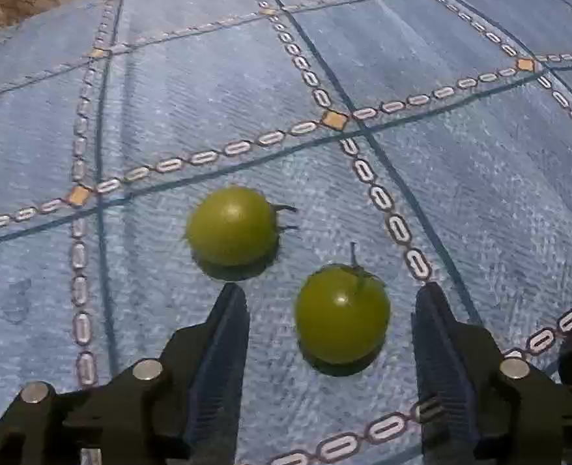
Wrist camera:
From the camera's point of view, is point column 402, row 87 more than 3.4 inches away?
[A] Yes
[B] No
[A] Yes
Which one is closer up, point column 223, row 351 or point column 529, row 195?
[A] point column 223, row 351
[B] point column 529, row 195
[A] point column 223, row 351
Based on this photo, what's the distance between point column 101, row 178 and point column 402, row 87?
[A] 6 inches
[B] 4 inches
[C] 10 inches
[A] 6 inches
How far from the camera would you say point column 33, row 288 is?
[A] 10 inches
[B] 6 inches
[B] 6 inches
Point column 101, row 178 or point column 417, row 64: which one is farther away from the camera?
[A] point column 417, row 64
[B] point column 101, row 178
[A] point column 417, row 64
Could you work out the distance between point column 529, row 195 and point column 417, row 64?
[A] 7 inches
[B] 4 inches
[B] 4 inches
